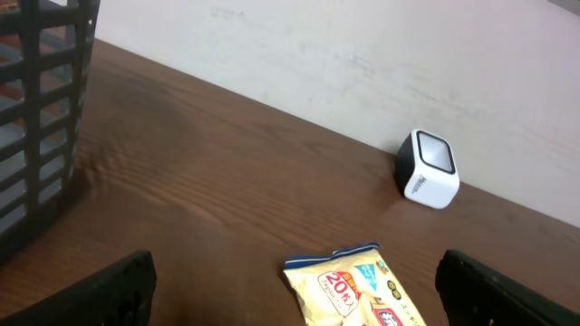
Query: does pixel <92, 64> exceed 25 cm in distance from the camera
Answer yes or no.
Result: yes
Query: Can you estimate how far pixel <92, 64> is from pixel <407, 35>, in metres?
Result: 0.540 m
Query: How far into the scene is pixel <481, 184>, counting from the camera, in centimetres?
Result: 66.2 cm
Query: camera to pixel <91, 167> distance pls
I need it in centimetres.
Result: 31.0 cm
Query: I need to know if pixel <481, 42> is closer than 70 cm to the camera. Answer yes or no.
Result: yes
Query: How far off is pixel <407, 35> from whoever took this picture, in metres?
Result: 0.524 m
